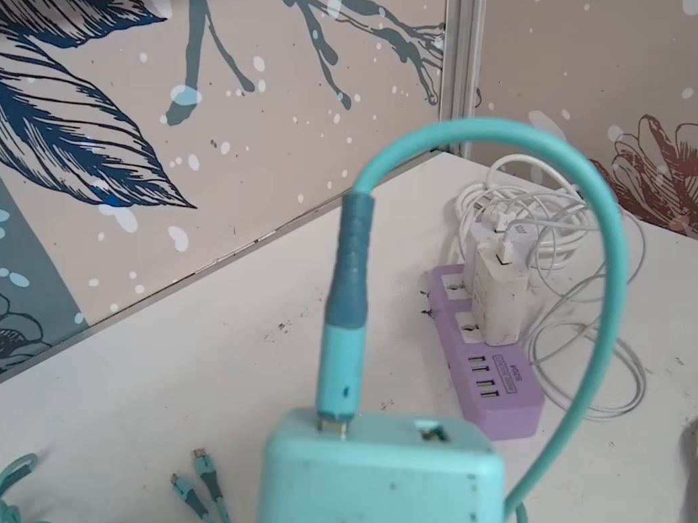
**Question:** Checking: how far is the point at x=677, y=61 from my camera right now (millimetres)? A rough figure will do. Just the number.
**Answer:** 500

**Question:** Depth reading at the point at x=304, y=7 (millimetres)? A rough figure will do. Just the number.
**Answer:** 517

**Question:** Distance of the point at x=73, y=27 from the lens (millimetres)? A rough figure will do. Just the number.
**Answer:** 386

